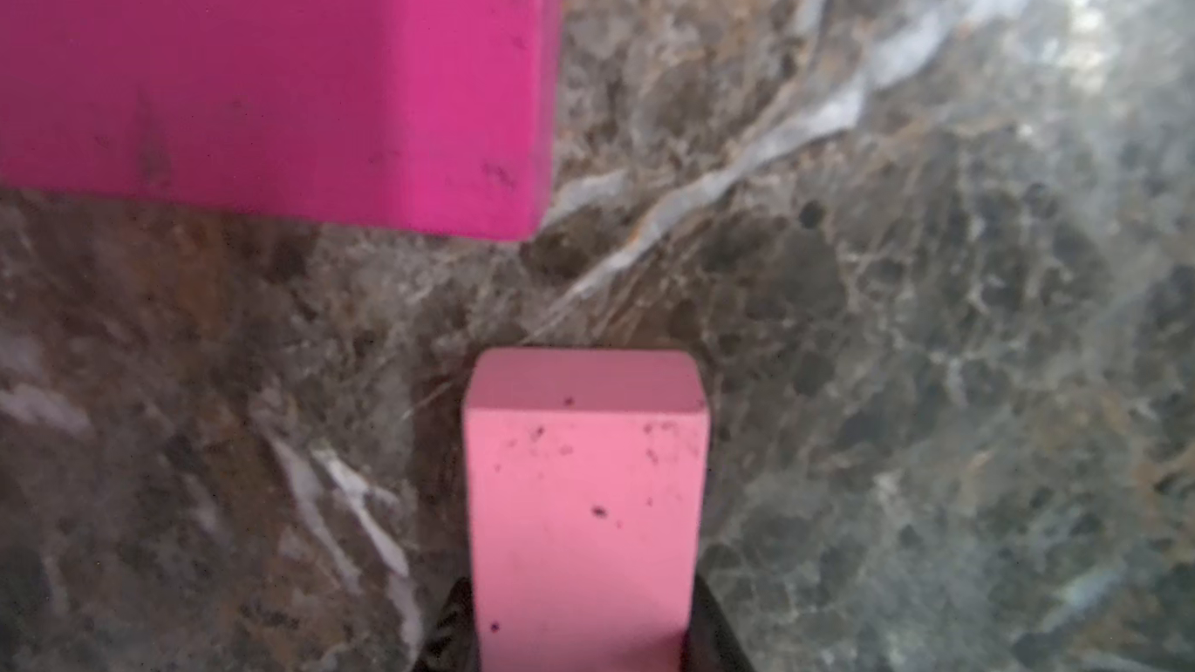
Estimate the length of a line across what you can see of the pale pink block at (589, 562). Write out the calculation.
Actual size ≈ 2.8 cm
Endpoints: (472, 561), (694, 563)
Size in pixels = √((694 − 472)² + (563 − 561)²) = 222 px
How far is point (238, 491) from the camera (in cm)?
9.8
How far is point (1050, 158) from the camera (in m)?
0.067
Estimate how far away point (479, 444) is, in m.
0.068
